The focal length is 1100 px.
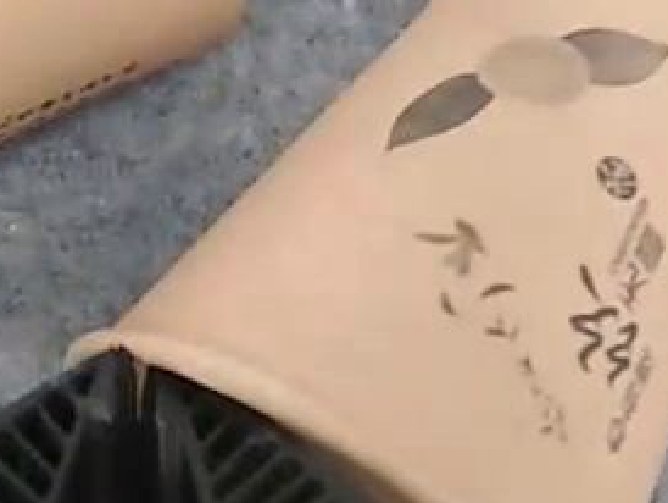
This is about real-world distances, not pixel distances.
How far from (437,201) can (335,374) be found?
1.10 inches

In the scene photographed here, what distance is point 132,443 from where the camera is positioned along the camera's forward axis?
120 millimetres

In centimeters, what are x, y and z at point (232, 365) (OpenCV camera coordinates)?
(-1.1, 1.2, 11.6)

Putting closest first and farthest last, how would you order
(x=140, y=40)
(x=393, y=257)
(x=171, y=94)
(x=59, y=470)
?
(x=59, y=470) < (x=393, y=257) < (x=140, y=40) < (x=171, y=94)

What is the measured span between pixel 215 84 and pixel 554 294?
86 millimetres

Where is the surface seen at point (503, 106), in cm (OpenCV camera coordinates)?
(2.2, -1.9, 14.4)

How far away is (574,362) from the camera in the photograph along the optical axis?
128 millimetres

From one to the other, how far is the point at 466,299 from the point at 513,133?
2.7cm

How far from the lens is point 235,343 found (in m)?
0.118

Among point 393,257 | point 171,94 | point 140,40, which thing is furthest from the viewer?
point 171,94

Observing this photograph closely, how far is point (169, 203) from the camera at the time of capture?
0.610 ft

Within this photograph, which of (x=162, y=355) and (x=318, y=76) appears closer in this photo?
(x=162, y=355)

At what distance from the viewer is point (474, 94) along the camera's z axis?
5.74 inches

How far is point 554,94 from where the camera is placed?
145 mm

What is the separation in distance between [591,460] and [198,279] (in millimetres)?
48

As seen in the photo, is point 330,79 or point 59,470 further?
point 330,79

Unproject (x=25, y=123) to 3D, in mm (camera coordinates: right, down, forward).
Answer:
(-45, -19, 158)

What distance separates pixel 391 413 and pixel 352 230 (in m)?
0.024

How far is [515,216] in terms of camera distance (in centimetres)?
13.4

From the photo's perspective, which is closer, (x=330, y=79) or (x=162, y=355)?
(x=162, y=355)

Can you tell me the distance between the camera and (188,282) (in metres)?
0.130

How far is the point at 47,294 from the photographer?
17.7 centimetres
